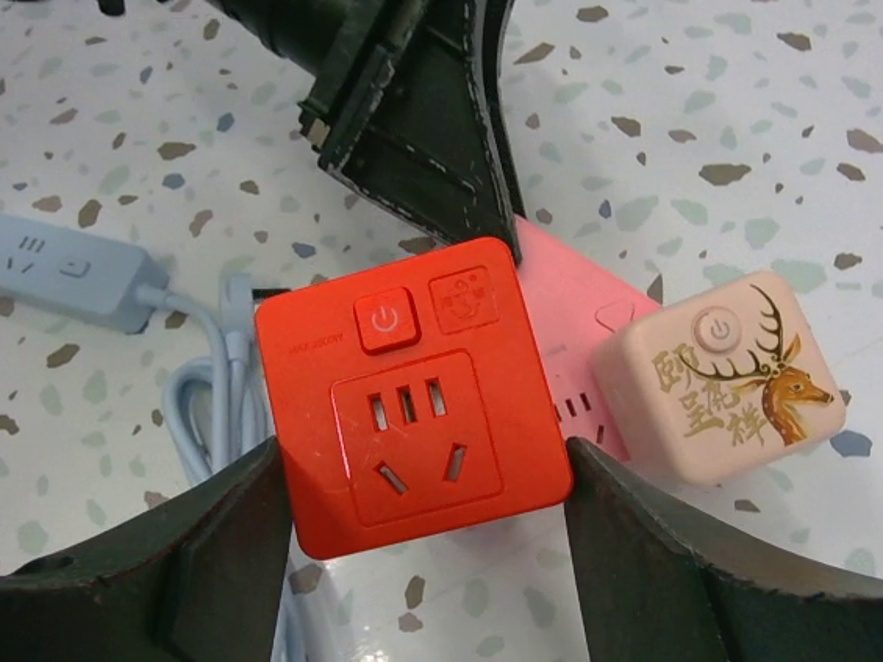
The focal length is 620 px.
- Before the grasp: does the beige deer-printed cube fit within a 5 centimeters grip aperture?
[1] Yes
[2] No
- 2
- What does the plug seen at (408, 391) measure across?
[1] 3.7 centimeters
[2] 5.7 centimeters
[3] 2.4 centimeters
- 2
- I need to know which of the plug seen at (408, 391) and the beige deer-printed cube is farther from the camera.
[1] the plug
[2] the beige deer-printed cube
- 2
